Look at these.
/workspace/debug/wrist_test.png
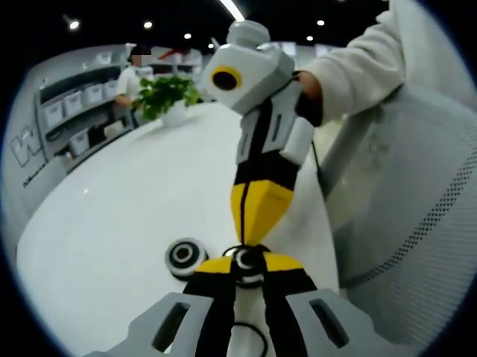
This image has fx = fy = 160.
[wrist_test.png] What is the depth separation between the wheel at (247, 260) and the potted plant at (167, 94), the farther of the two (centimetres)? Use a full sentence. The potted plant at (167, 94) is more remote from the camera than the wheel at (247, 260) by 48.1 cm.
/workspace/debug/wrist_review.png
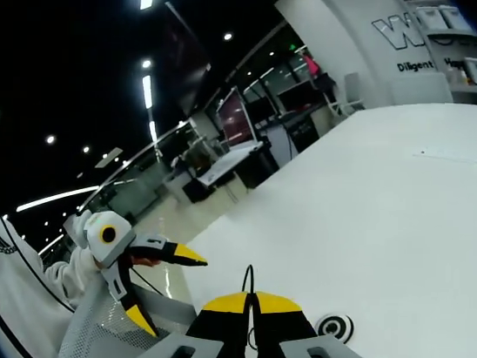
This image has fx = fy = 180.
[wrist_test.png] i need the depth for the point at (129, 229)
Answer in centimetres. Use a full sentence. The point at (129, 229) sits 17.9 cm from the camera.
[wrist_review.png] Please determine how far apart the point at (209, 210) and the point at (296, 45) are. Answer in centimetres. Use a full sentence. From the point at (209, 210) to the point at (296, 45) it is 342.4 cm.
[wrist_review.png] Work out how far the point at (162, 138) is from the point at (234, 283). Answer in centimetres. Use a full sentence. The point at (162, 138) and the point at (234, 283) are 503.4 cm apart.
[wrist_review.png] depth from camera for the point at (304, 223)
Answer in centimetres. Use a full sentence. The range from the camera to the point at (304, 223) is 33.5 cm.
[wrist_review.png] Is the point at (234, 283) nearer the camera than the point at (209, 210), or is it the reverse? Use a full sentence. In the depth comparison of the point at (234, 283) and the point at (209, 210), the closer one is the point at (234, 283).
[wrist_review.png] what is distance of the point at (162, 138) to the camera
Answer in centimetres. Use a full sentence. The depth of the point at (162, 138) is 469.0 cm.
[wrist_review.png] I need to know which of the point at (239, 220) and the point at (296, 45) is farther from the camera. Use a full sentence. Comparing the point at (296, 45) and the point at (239, 220), the more distant object is the point at (296, 45).
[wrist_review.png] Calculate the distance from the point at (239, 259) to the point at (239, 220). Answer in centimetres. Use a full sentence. The distance of the point at (239, 259) from the point at (239, 220) is about 15.5 cm.
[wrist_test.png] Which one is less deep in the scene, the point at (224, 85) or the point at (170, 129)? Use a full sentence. Looking at the point at (224, 85) and the point at (170, 129), what sits nearer the lens is the point at (224, 85).
